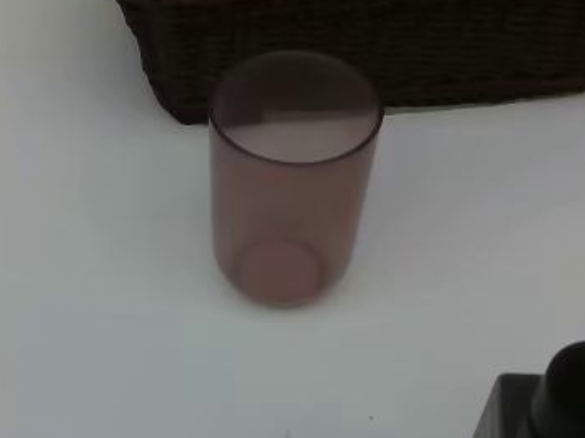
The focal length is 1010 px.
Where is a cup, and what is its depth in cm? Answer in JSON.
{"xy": [293, 191], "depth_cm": 37.5}
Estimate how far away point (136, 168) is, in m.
0.501
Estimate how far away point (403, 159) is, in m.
0.502
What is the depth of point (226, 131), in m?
0.387
